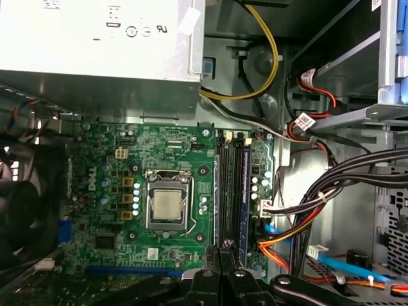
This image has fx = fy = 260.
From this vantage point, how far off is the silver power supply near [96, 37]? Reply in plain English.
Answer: Close to 142 millimetres.
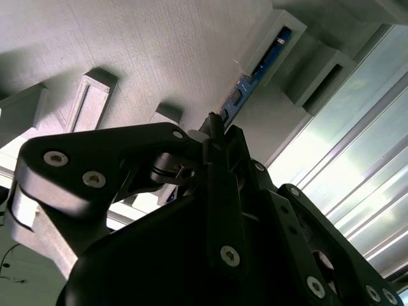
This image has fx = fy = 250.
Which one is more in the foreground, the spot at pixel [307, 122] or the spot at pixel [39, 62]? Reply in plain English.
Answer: The spot at pixel [39, 62].
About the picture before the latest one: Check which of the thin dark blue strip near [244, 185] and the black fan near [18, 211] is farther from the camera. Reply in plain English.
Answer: I think the thin dark blue strip.
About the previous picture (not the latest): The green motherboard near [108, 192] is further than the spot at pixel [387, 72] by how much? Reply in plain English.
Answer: Approximately 130 millimetres.
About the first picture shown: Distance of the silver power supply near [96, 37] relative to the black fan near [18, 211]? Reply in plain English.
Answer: They're about 130 millimetres apart.
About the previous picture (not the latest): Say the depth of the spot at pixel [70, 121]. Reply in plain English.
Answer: 276 millimetres from the camera.
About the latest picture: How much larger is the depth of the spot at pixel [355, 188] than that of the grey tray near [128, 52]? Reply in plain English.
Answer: Roughly 59 millimetres.
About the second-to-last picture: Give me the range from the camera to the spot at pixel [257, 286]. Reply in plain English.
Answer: 97 millimetres, roughly.
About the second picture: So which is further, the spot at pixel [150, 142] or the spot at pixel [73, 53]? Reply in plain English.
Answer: The spot at pixel [73, 53] lies farther out.
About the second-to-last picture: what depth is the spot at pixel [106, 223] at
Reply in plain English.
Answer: It's roughly 279 millimetres from the lens.
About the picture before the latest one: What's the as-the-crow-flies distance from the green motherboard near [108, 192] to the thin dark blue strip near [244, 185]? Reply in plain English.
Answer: About 149 millimetres, straight-line.
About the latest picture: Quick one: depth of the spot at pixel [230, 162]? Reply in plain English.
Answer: Around 133 millimetres.
